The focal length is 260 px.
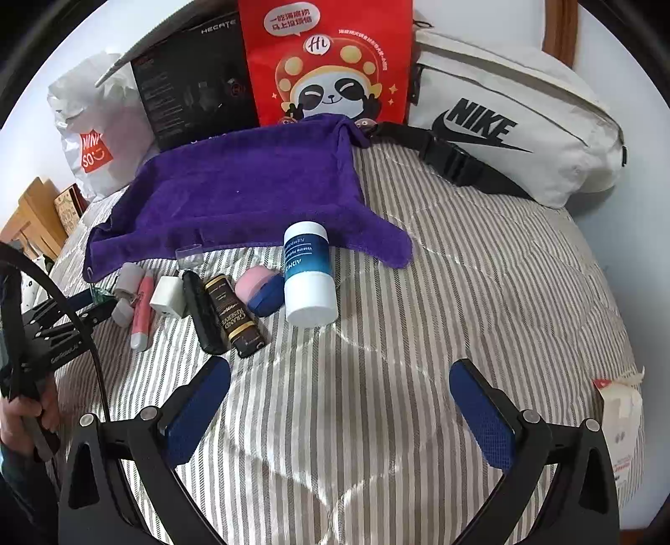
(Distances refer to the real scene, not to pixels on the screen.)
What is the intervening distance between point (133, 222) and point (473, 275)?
0.420m

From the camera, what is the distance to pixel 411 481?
0.401 ft

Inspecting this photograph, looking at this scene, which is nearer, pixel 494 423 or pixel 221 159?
pixel 494 423

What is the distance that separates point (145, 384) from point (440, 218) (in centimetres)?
32.0

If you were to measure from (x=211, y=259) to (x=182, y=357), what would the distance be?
0.098 meters

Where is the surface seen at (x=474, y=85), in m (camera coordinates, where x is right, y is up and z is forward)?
(0.170, 0.254, 0.221)

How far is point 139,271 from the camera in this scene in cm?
20.5

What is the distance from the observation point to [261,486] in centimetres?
12.2

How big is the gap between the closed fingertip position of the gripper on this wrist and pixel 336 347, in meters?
0.048

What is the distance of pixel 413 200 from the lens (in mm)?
263

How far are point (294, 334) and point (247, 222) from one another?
0.335 feet

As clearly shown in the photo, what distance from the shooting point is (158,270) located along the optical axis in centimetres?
22.4

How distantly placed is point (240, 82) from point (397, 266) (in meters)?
0.358

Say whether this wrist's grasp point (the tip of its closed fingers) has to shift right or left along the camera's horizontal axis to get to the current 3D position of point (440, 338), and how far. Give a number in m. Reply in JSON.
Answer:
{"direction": "right", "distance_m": 0.072}

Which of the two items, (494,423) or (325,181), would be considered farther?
(325,181)

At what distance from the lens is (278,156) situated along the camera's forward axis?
0.316 meters

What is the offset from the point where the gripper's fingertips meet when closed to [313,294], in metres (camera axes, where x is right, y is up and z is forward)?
(-0.018, 0.030, 0.036)

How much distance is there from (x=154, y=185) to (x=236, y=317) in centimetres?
31.1

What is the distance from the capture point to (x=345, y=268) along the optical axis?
213 mm

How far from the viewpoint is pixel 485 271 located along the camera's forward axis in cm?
20.7

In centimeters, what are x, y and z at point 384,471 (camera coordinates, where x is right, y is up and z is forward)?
(2.7, -11.5, 12.8)

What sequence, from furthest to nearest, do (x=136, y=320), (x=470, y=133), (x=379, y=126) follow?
(x=379, y=126)
(x=470, y=133)
(x=136, y=320)

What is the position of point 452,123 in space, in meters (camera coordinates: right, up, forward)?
(0.153, 0.219, 0.277)

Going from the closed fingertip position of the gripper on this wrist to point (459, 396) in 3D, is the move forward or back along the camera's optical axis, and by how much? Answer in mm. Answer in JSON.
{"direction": "back", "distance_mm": 36}

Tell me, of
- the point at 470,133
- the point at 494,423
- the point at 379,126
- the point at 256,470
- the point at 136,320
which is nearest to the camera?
the point at 494,423

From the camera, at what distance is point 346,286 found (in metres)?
0.203

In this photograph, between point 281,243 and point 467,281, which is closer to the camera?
point 467,281
